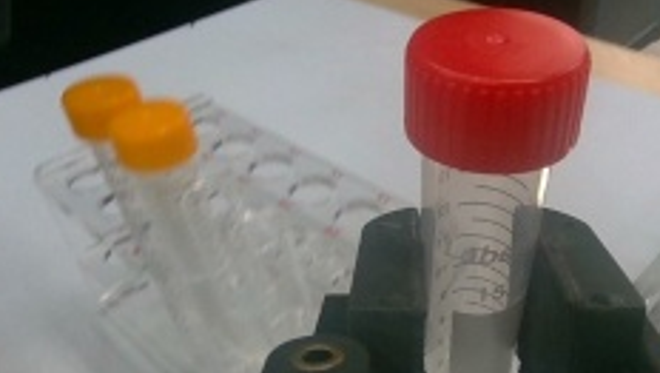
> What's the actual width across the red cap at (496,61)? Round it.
2 cm
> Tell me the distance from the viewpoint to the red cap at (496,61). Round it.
6 cm
